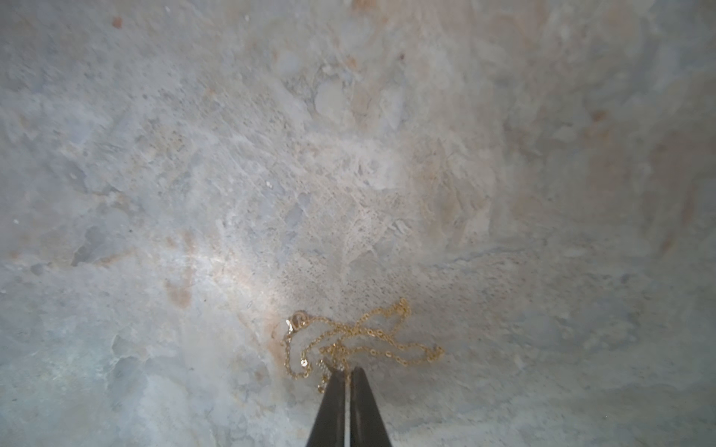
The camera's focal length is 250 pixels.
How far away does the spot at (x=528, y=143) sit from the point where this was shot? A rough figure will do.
about 10 centimeters
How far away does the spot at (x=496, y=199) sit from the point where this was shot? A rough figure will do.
about 10 centimeters
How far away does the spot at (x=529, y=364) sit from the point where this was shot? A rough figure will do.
about 11 centimeters
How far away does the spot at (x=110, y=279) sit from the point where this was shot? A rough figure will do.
about 11 centimeters
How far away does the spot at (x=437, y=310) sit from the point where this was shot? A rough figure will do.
about 11 centimeters
